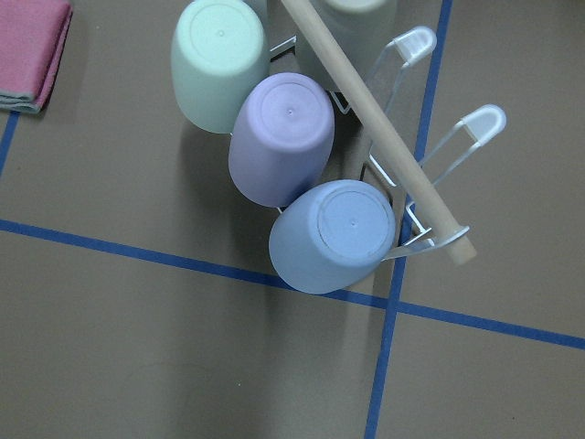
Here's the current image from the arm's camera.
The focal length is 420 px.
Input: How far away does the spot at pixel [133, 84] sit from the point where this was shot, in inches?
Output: about 16.6 in
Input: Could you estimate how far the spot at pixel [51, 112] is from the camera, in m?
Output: about 0.417 m
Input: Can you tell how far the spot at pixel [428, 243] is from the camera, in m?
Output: about 0.285 m
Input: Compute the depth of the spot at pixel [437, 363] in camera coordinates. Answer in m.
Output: about 0.390 m
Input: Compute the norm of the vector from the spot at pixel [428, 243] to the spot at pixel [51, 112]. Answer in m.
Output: about 0.377 m
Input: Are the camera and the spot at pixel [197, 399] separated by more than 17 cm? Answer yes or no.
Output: yes
